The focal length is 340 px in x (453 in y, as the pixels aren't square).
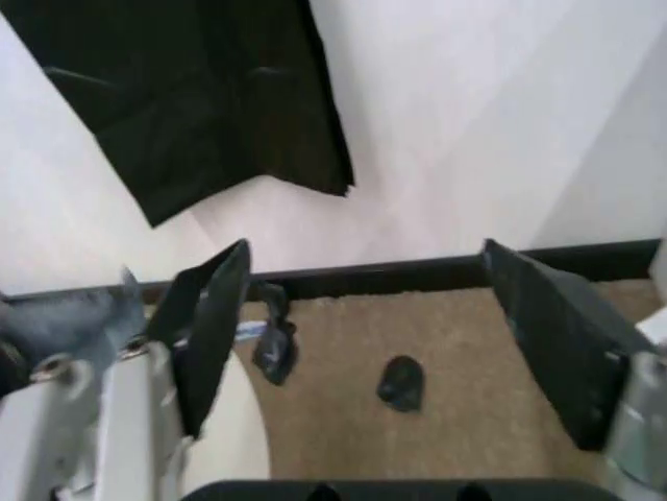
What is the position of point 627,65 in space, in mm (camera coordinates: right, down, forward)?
(280, -131, 313)

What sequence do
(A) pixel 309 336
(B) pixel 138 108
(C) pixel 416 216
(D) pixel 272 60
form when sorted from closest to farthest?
(D) pixel 272 60 → (B) pixel 138 108 → (C) pixel 416 216 → (A) pixel 309 336

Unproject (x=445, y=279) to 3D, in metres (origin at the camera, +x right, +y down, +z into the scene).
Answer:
(0.179, 0.030, 0.517)

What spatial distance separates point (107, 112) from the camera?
0.38m

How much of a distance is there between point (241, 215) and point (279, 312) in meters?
0.15

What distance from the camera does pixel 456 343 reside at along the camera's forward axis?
48.3 cm

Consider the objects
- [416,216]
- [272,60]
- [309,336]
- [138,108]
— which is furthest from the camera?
[309,336]

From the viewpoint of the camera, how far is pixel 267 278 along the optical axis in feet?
1.95

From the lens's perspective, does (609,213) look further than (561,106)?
Yes

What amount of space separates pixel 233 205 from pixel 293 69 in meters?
0.23

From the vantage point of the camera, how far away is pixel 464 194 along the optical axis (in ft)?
1.41

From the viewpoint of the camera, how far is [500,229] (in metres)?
0.45

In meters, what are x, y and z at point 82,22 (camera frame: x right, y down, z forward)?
(-0.239, -0.168, 0.329)

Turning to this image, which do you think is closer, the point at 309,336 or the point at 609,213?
the point at 609,213

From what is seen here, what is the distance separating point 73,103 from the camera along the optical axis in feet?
1.22

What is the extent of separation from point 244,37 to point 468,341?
404 mm

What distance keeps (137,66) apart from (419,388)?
0.45 meters

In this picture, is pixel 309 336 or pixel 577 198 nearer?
pixel 577 198

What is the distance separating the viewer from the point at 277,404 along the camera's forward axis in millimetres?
521

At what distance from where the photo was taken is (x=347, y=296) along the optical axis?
22.75 inches

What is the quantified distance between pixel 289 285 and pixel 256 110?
27.3cm

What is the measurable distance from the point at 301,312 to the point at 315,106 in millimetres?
324

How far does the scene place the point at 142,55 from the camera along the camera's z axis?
0.35 m
